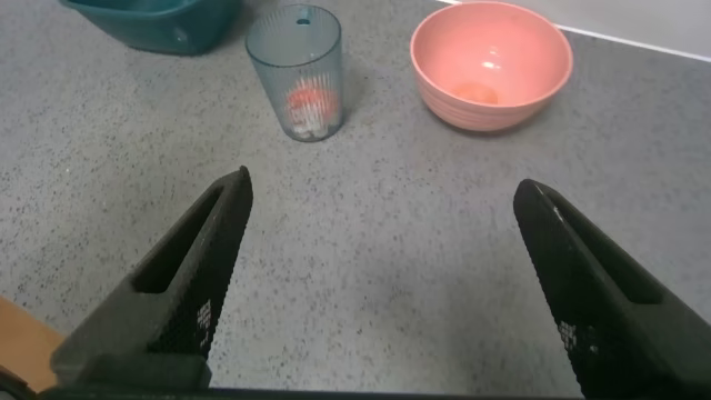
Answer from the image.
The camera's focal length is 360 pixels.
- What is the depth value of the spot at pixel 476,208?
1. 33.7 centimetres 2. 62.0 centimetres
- 1
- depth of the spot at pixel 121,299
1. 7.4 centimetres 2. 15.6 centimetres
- 1
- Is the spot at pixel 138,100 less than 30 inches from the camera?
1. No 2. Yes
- 2
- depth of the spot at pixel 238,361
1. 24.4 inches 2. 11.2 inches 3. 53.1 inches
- 2
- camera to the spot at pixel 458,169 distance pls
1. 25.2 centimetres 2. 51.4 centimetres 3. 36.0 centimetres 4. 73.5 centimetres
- 3
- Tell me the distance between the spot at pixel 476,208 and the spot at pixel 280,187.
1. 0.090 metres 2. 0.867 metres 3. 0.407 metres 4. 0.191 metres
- 4
